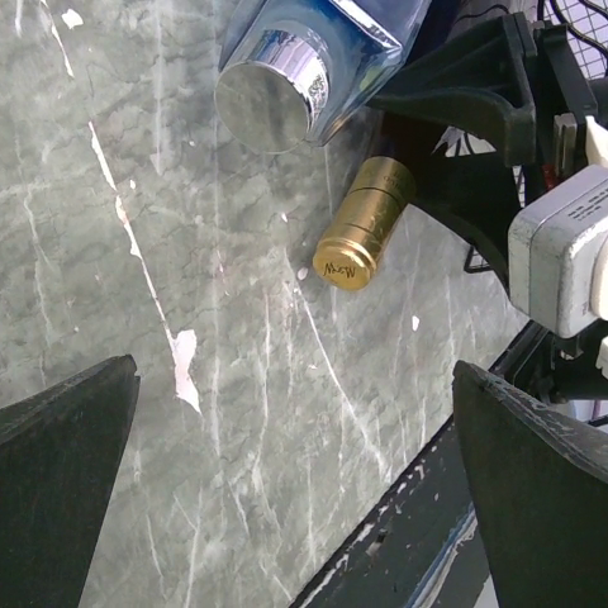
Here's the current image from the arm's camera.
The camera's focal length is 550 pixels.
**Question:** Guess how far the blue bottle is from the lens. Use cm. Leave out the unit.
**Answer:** 18.4

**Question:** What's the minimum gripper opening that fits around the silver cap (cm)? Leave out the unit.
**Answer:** 4.0

